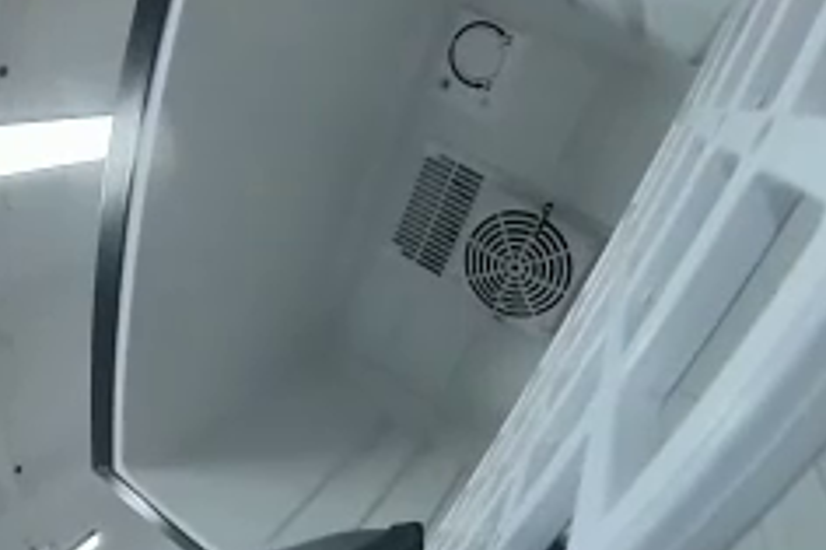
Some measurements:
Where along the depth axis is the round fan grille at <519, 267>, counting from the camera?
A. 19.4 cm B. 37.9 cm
B
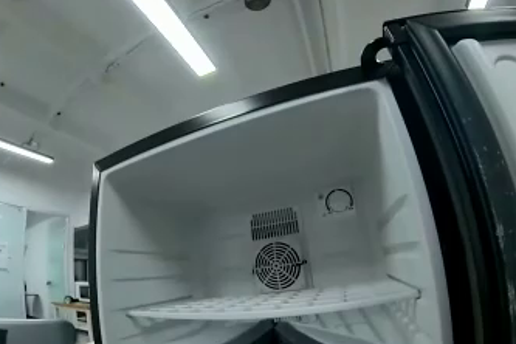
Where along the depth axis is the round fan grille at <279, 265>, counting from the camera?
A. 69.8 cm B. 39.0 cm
B
